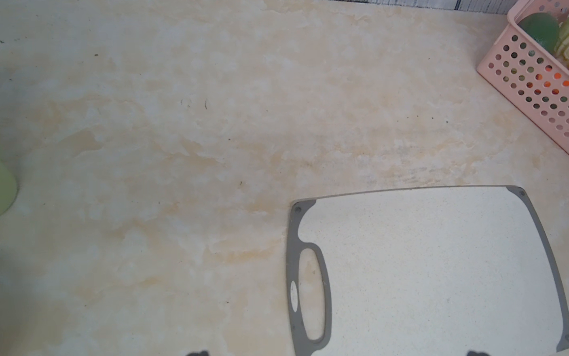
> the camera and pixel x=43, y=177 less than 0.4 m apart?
Yes.
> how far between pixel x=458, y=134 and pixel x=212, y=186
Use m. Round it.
0.33 m.
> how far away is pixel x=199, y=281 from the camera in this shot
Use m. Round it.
0.28 m.
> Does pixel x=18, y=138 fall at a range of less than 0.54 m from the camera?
Yes.
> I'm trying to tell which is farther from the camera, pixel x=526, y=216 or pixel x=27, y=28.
Pixel x=27, y=28.
